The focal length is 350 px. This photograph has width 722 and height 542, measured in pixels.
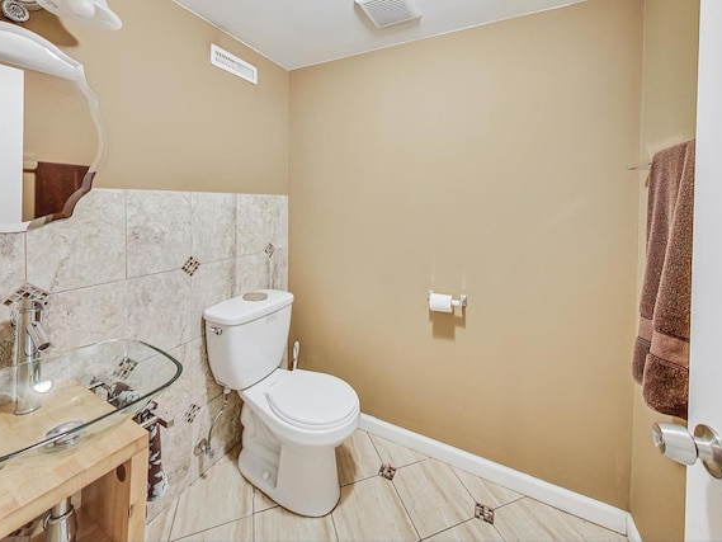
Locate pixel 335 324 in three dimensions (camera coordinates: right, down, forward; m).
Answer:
(-0.15, 0.32, 2.09)

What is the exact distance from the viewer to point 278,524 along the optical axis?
1.45 meters

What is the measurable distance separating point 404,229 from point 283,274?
0.82 metres

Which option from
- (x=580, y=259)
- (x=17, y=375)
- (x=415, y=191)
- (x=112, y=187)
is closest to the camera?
(x=17, y=375)

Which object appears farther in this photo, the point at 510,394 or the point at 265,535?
the point at 510,394

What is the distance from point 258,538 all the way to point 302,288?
1.23 m

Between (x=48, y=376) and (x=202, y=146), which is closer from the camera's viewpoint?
(x=48, y=376)

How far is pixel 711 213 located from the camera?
515 millimetres

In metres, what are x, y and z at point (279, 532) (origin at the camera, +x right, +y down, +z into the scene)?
(-0.33, 1.06, 1.42)

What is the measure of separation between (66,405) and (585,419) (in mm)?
1890

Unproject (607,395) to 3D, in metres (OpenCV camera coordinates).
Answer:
(1.01, 0.51, 1.47)

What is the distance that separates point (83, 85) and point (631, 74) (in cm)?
194

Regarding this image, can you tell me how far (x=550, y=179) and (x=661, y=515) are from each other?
1237 mm

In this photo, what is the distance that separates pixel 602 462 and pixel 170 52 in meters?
2.47

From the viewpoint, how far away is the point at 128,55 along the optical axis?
1.28 metres

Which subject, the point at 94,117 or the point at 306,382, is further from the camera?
the point at 306,382

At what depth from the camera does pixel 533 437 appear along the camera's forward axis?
5.33 feet

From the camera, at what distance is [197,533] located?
4.55 feet

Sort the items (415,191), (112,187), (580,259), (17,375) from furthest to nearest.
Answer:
(415,191)
(580,259)
(112,187)
(17,375)

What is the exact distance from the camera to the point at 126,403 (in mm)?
952

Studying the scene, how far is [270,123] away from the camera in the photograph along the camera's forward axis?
1993 mm

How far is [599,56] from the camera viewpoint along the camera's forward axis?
4.55 ft

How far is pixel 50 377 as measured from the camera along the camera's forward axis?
1063mm
